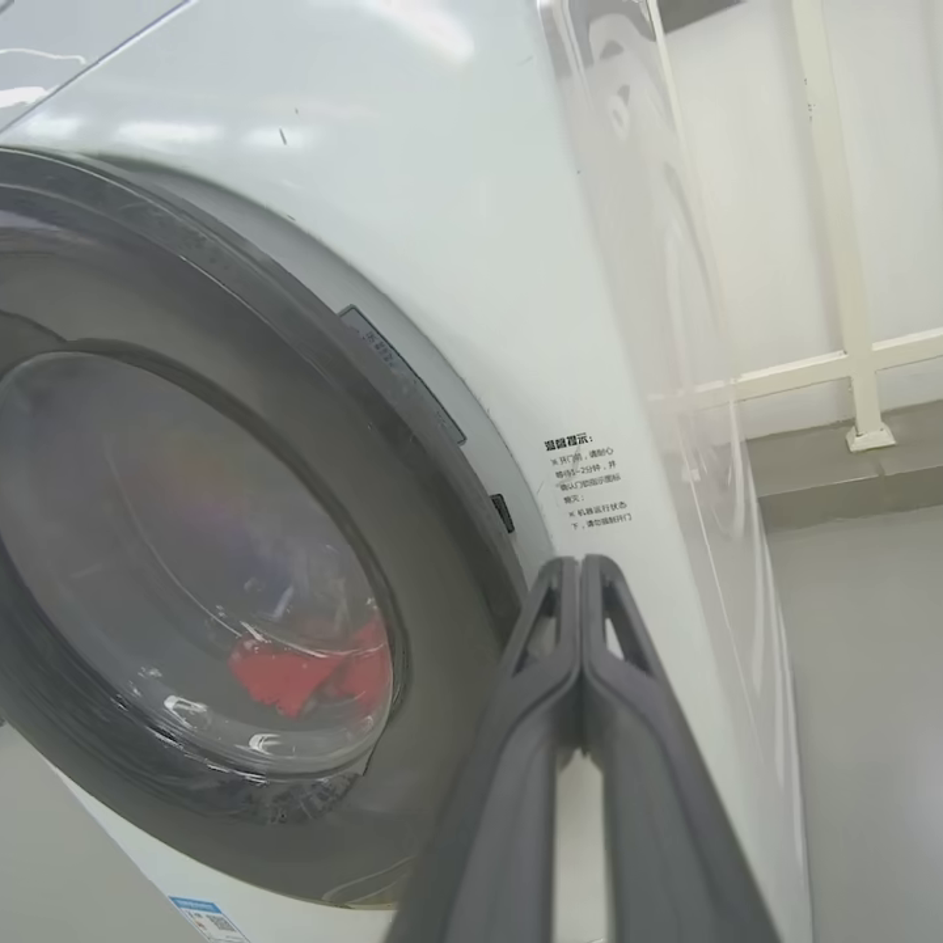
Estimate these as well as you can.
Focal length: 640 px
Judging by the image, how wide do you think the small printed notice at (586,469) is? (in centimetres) 3.0
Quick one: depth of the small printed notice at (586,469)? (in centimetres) 29.1
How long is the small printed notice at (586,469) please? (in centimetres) 4.6
